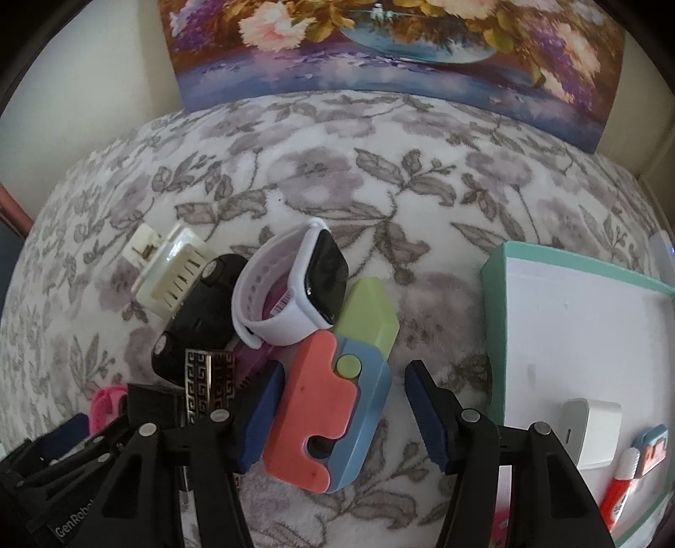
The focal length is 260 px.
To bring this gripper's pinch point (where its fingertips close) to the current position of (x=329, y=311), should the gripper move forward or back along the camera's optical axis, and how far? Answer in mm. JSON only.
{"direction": "back", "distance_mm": 20}

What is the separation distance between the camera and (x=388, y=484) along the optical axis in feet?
0.33

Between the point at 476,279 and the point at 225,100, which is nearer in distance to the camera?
the point at 476,279

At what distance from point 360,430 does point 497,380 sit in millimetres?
64

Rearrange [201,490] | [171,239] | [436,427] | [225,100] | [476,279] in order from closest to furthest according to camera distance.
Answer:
[201,490], [436,427], [171,239], [476,279], [225,100]

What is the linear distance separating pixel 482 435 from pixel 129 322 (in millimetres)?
209

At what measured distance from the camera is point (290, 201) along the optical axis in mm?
163

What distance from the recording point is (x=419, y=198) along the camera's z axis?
0.16 m

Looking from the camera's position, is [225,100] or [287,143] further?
[225,100]

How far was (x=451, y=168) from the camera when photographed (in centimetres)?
17.0

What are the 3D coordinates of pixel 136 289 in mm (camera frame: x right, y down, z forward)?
(-114, -4, 111)

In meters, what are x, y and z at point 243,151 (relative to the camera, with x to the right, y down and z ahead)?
(-0.087, -0.128, 0.191)

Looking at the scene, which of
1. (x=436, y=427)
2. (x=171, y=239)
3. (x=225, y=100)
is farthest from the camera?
(x=225, y=100)

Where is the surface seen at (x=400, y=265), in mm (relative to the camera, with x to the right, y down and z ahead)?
(33, -18, 142)

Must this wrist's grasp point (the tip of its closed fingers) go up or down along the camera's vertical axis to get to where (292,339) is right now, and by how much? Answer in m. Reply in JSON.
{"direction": "up", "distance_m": 0.019}

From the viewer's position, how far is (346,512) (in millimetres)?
96

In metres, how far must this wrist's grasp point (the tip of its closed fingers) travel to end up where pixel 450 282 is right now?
0.07

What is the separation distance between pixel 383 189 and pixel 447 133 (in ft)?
0.35

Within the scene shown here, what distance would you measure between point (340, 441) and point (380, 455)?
28 millimetres

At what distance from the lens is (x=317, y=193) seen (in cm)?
16.4

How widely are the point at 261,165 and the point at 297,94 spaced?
14.3 cm

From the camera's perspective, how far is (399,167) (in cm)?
17.1

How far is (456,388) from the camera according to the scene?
116mm

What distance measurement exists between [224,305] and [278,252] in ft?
0.12

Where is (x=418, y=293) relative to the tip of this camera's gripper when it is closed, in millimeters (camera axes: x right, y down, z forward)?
(40, -38, 6)

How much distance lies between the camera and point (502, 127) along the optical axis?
0.655ft

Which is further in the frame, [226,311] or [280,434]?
[226,311]
